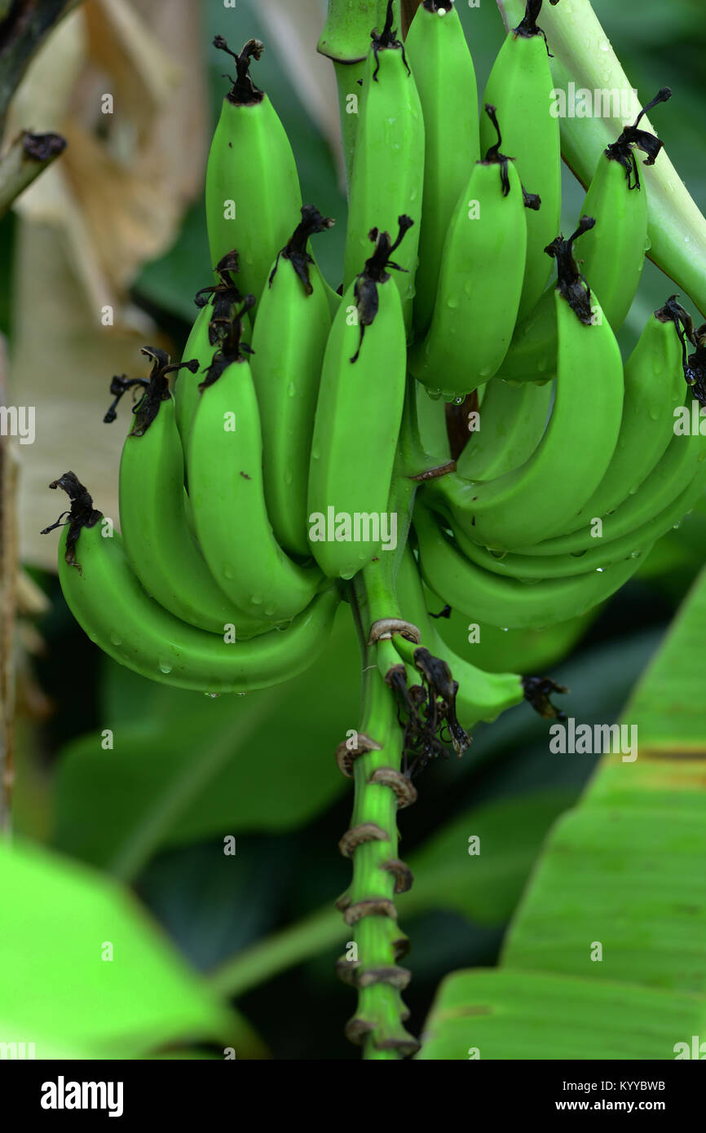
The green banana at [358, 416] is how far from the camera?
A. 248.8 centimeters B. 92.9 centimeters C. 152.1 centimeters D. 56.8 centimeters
D.
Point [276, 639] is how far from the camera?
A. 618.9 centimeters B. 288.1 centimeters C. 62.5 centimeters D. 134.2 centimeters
C.
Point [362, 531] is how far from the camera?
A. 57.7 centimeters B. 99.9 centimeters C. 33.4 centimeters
A.
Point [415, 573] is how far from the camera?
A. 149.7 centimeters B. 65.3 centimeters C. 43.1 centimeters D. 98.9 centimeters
B.
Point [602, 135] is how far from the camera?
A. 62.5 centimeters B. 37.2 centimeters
A.
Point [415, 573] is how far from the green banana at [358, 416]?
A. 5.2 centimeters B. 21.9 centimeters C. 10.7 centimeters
C.
